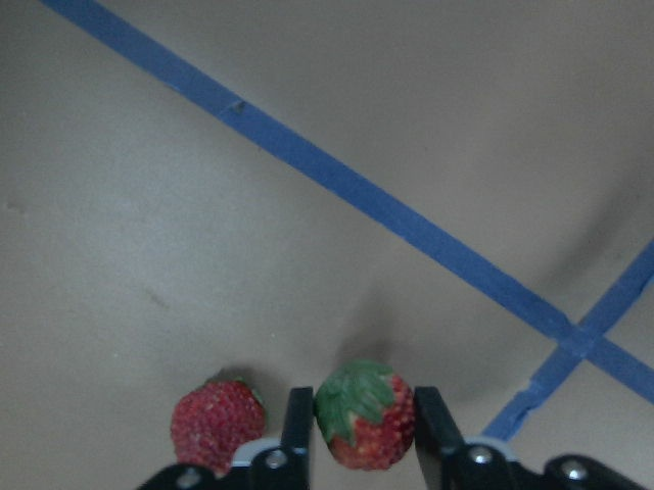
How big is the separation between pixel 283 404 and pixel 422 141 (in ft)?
0.34

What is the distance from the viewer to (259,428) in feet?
0.53

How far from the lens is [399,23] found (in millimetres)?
141

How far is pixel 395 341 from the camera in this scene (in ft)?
0.54

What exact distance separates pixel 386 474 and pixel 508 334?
70mm

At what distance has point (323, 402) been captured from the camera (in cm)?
14.2

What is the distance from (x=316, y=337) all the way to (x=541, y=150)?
95 millimetres

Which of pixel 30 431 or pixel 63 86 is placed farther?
pixel 30 431

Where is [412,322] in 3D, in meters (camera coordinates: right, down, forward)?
(0.029, 0.026, 0.162)

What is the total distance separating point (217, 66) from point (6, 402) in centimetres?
15.3

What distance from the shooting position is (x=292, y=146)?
152 mm

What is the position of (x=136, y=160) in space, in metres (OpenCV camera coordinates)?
(-0.064, -0.029, 0.158)

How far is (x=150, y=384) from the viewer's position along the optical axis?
0.18m

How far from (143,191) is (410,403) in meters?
0.11

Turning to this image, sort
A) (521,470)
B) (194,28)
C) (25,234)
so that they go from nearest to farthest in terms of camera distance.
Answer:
(521,470), (194,28), (25,234)

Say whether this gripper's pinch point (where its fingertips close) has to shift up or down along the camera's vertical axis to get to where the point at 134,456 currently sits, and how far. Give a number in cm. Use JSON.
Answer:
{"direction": "down", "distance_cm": 2.5}

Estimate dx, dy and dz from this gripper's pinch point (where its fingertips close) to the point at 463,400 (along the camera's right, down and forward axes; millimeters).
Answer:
(35, -3, 7)

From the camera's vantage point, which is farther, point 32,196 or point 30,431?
point 30,431

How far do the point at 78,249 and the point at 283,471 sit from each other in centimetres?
11.0

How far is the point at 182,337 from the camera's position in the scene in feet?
0.56

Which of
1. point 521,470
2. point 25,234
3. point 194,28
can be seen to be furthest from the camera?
point 25,234

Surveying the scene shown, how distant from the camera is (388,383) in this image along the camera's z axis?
14.0 cm

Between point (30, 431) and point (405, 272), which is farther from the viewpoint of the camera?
point (30, 431)

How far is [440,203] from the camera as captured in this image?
15.2cm

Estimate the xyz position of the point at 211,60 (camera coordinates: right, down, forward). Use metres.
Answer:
(-0.037, -0.058, 0.148)

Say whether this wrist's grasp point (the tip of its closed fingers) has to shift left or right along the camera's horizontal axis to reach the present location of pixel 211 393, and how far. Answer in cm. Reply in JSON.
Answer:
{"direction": "left", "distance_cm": 5.1}

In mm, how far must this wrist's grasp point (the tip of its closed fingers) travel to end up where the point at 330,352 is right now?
24
